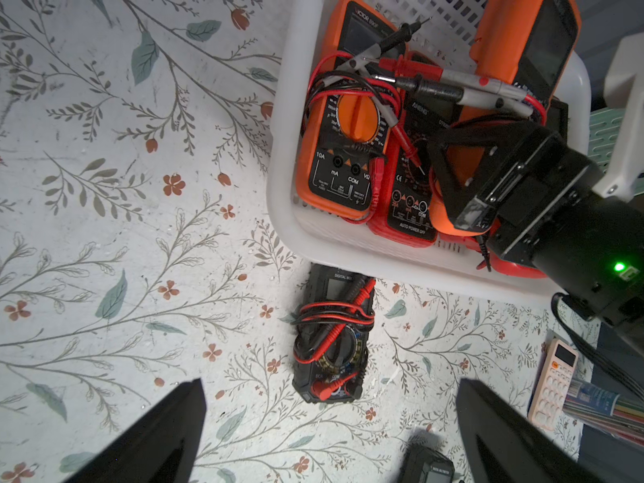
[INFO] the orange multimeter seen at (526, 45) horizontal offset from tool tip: Right 149 millimeters
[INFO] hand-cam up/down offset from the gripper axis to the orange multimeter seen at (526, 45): Up 119 millimeters
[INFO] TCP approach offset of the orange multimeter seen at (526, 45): 179 millimeters
